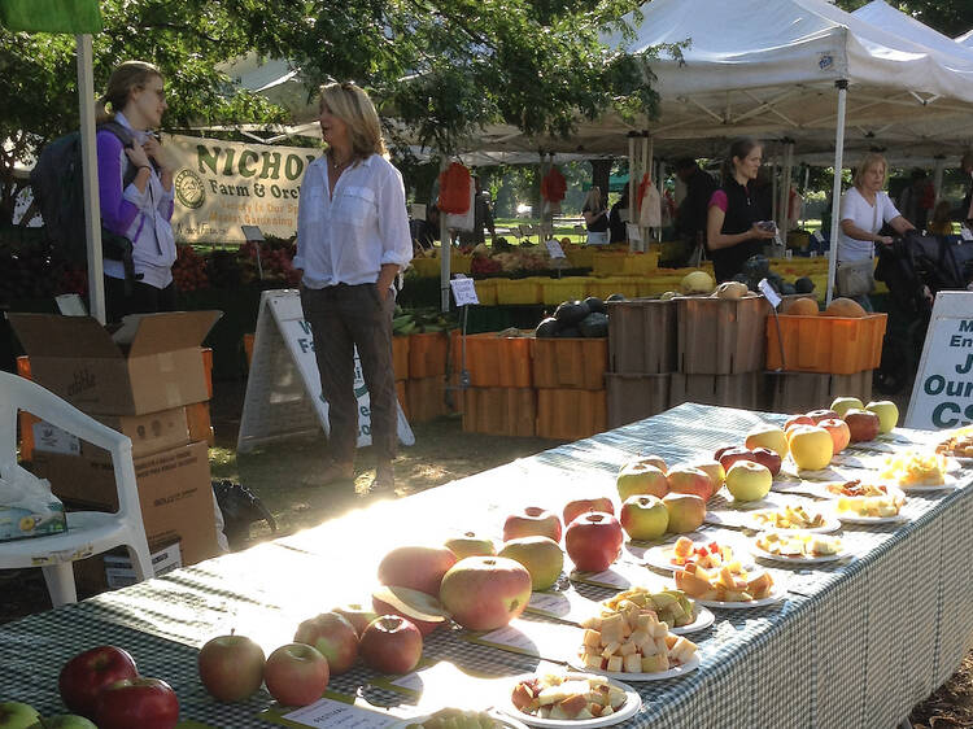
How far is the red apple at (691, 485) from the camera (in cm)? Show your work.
Edges: (666, 478), (716, 489)
True size ~ 12.8 cm
Size in the image = sqrt((716 - 666)**2 + (489 - 478)**2) = 51 px
Focal length ~ 1010 px
Distance = focal length * true size / size in the image = 1010 * 12.8 / 51 = 253.5 cm
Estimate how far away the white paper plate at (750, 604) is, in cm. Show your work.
Edges: (699, 604), (786, 590)
True size ~ 16.5 cm
Size in the image = sqrt((786 - 699)**2 + (604 - 590)**2) = 88 px
Distance = focal length * true size / size in the image = 1010 * 16.5 / 88 = 189.4 cm
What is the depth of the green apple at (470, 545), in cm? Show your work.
Edges: (444, 546), (493, 540)
True size ~ 9.3 cm
Size in the image = sqrt((493 - 444)**2 + (546 - 540)**2) = 49 px
Distance = focal length * true size / size in the image = 1010 * 9.3 / 49 = 191.7 cm
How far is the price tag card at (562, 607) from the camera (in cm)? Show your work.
Edges: (531, 596), (595, 612)
True size ~ 12.6 cm
Size in the image = sqrt((595 - 531)**2 + (612 - 596)**2) = 66 px
Distance = focal length * true size / size in the image = 1010 * 12.6 / 66 = 192.8 cm
